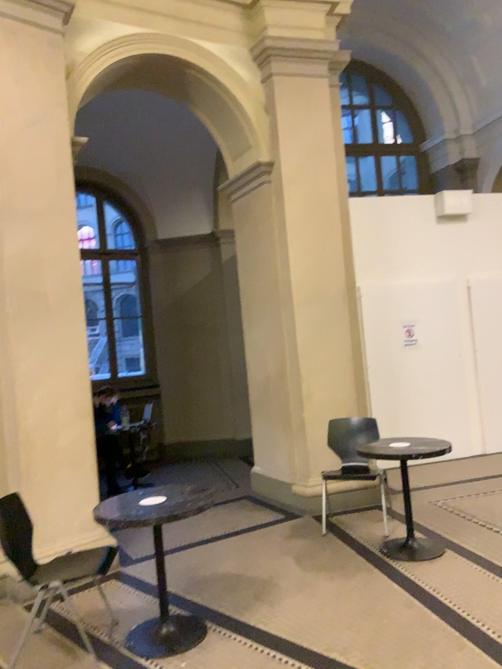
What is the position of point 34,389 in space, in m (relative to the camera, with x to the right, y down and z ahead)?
(-1.49, 0.43, 3.83)

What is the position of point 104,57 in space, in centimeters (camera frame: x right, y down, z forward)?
(-114, -212, 437)

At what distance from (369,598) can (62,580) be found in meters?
1.98

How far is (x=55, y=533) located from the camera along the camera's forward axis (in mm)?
3803

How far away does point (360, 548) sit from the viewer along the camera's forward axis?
12.5 feet

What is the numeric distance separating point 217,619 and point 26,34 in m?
4.02

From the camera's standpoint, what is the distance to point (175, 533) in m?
4.44

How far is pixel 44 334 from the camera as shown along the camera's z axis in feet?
12.7

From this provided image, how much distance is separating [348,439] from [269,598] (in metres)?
1.63

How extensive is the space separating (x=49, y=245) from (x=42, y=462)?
4.95 feet

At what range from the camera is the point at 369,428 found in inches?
180

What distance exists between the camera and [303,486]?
4.78 metres

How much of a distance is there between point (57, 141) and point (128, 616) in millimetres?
3197

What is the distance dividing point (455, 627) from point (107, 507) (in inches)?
72.1

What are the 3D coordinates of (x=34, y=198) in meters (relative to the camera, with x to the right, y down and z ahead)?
(-1.51, -0.90, 3.90)

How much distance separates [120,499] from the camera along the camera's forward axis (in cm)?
291

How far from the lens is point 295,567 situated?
11.8 feet

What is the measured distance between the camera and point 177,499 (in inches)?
113
